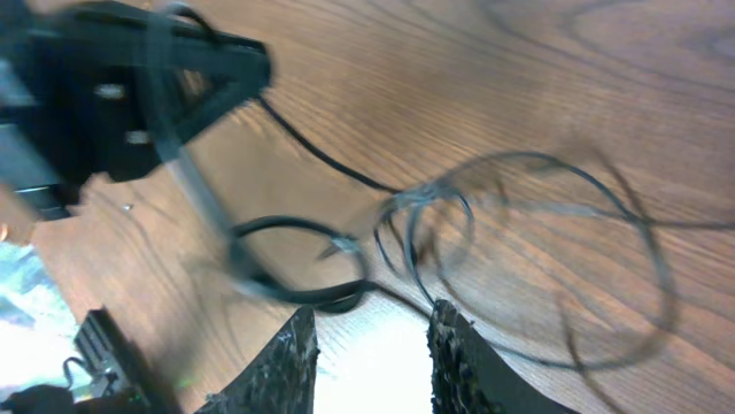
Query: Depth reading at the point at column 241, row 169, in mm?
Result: I'd estimate 533mm.
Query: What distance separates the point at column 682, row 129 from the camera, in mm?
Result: The depth is 299mm.
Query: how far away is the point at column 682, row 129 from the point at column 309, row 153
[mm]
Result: Roughly 374mm.
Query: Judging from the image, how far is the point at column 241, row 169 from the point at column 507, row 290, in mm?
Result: Close to 384mm.
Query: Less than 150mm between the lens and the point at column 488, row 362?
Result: Yes.
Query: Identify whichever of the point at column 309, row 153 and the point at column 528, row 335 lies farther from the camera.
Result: I think the point at column 309, row 153.
